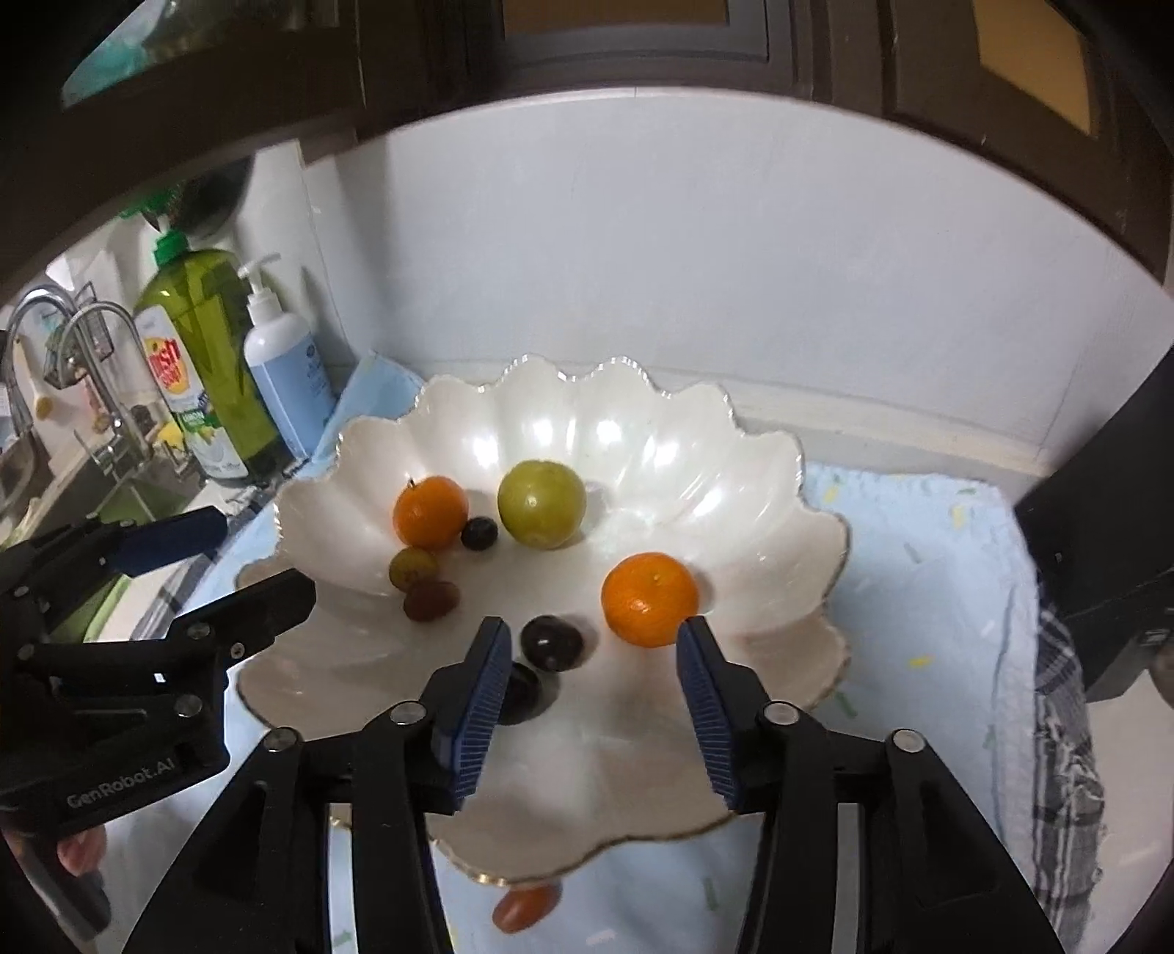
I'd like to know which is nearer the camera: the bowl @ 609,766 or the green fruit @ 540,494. bowl
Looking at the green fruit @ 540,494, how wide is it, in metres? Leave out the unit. 0.047
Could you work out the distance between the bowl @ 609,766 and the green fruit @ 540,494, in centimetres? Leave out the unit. 13.5
